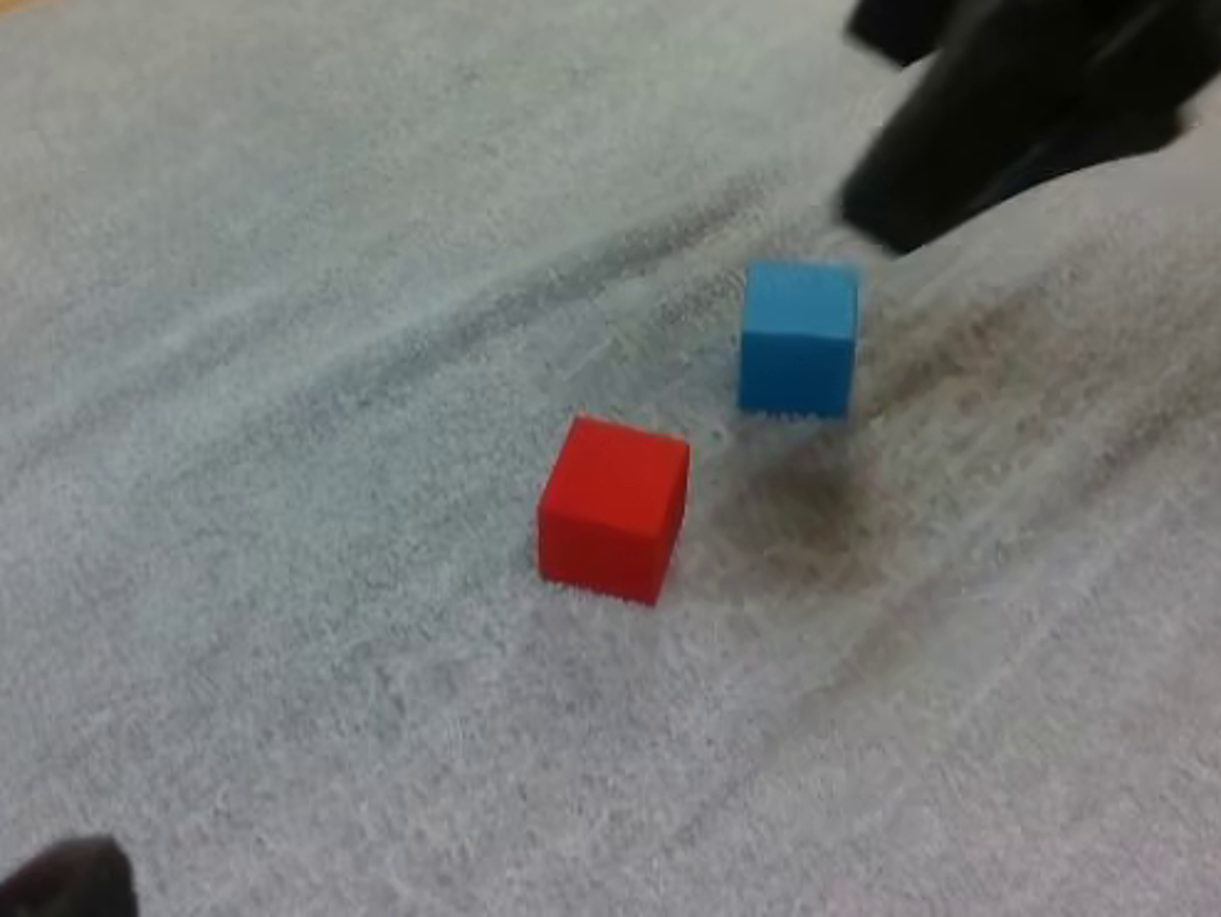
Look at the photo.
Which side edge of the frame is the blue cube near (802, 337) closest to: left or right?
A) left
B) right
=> B) right
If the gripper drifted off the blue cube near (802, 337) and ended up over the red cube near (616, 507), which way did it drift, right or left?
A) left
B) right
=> A) left
